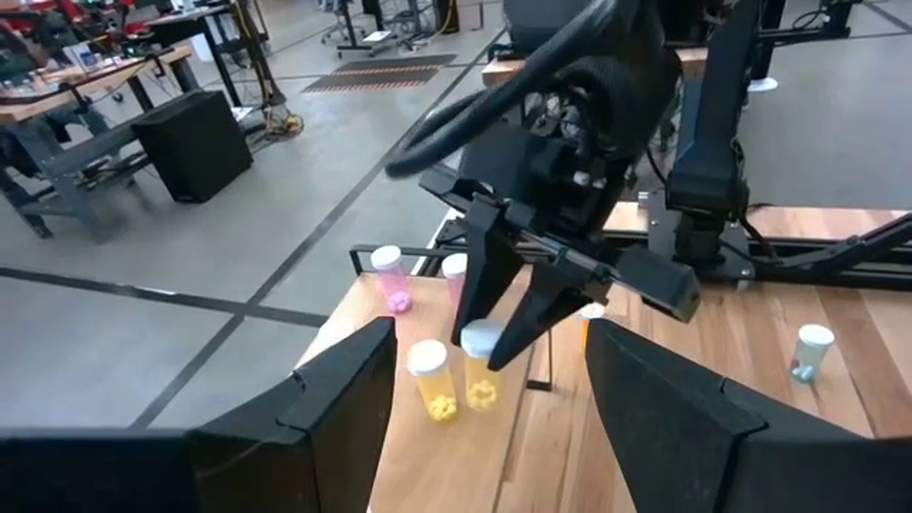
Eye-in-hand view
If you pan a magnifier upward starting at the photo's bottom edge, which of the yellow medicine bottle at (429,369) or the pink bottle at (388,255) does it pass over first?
the yellow medicine bottle
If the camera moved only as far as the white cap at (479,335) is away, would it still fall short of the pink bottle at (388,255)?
yes
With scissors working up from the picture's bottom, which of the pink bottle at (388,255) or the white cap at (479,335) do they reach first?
the white cap
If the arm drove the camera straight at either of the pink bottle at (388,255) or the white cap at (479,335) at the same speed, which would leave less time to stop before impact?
the white cap
